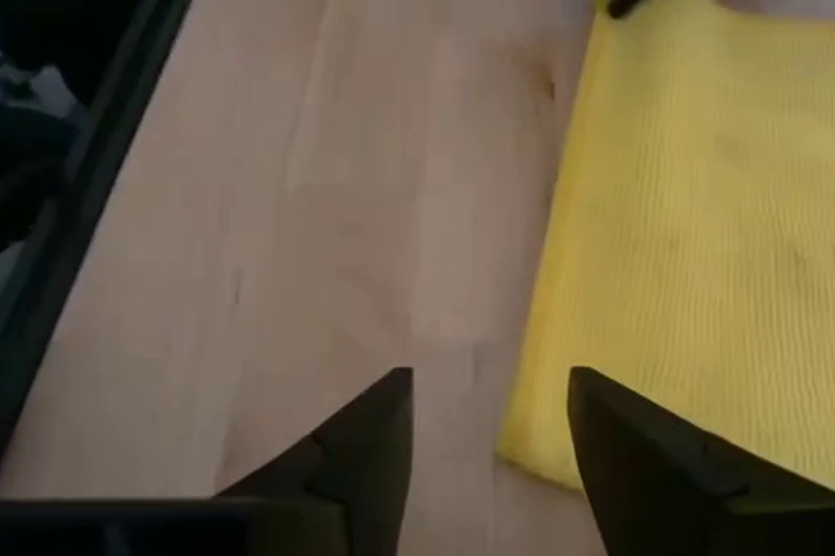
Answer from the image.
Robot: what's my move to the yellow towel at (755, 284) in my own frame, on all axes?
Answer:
Shift 7.7 cm to the right, 0.5 cm up and 4.9 cm forward.
